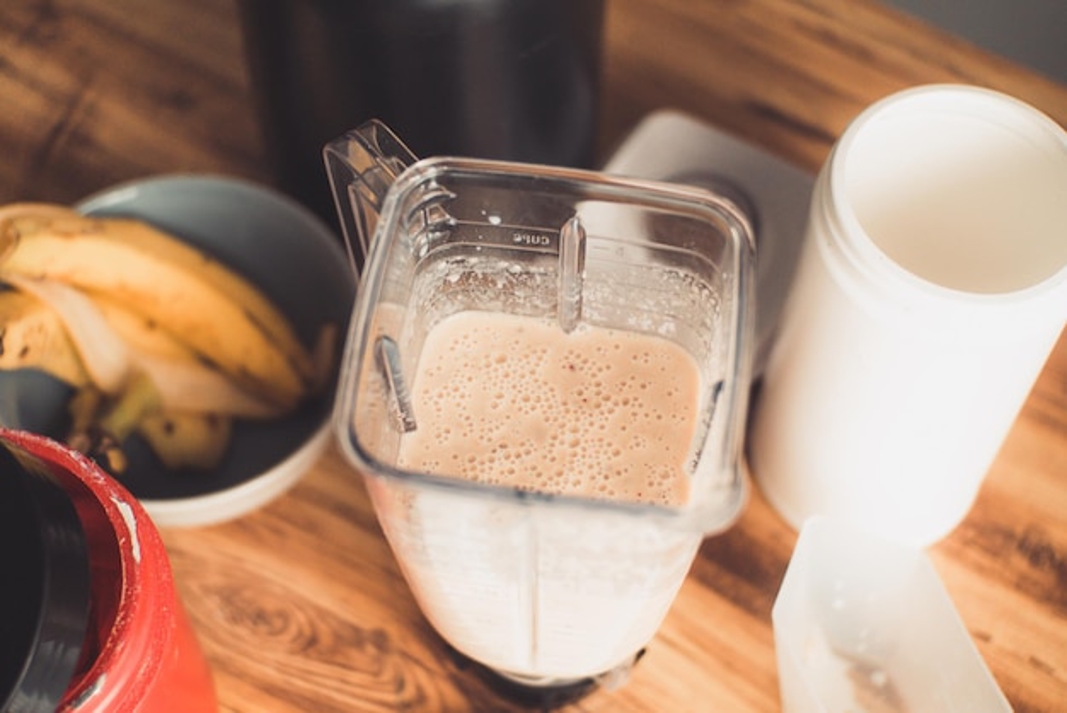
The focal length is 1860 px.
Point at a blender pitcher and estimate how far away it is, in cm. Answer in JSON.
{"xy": [559, 287], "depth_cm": 77.8}
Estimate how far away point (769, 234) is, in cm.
93.6
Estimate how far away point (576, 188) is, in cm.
75.5
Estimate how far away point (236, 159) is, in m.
1.015
